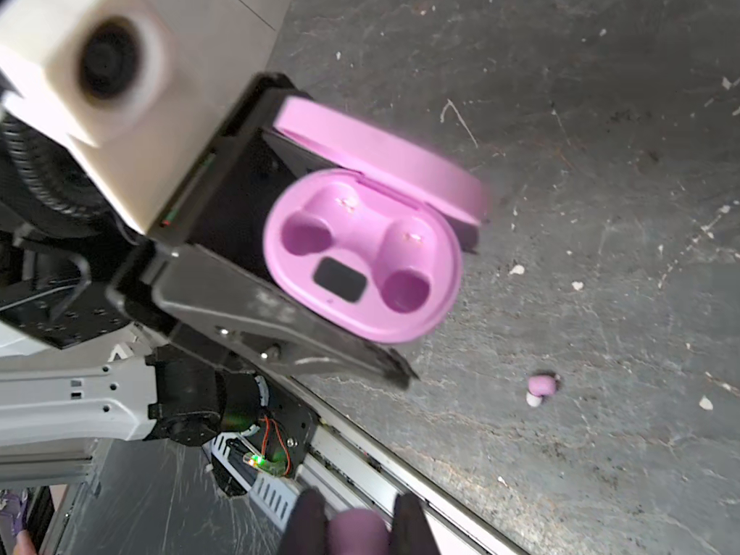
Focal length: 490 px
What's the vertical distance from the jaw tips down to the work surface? The drop is 13.3 inches.
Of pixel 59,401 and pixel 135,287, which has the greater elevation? Pixel 135,287 is higher.
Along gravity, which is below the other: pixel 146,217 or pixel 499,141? It's pixel 499,141.
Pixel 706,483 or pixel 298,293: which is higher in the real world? Pixel 298,293 is higher.
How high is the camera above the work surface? It's 16.6 inches up.
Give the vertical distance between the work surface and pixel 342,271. Its height is 12.6 inches.
